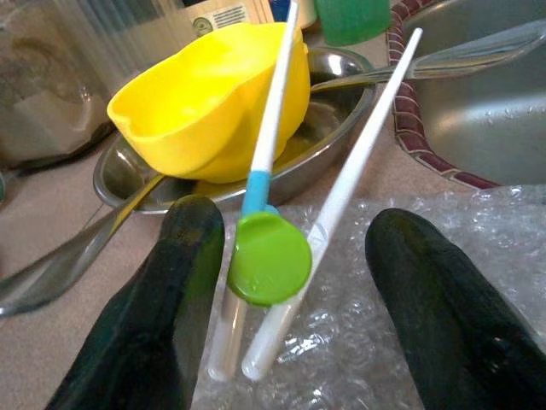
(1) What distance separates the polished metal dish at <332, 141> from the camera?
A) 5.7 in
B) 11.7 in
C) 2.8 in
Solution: A
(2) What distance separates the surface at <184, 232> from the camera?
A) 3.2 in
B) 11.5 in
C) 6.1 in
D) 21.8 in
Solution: A
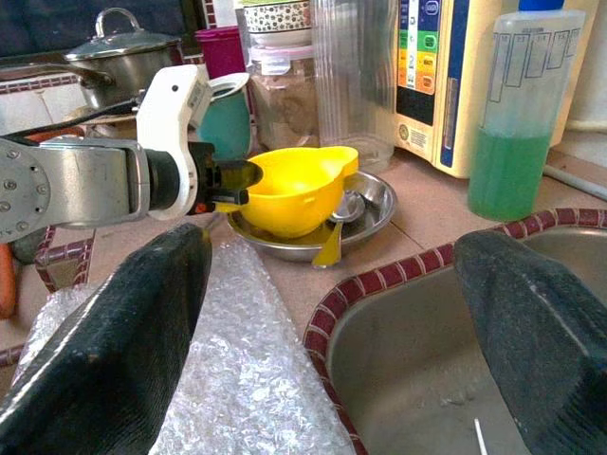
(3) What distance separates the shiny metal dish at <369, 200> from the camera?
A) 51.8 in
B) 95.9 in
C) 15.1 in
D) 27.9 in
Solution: C
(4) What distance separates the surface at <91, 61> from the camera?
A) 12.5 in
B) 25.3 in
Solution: B
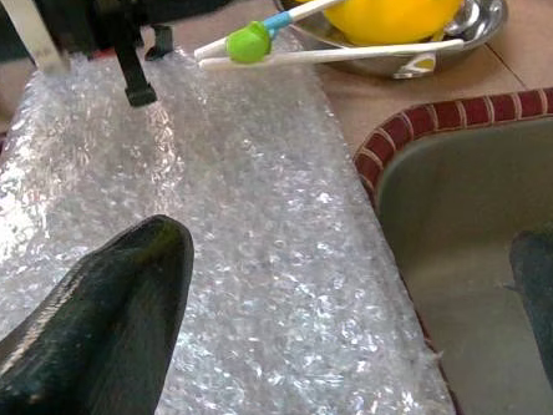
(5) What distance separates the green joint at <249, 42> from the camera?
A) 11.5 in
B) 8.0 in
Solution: A
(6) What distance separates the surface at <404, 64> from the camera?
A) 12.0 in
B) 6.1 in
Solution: A
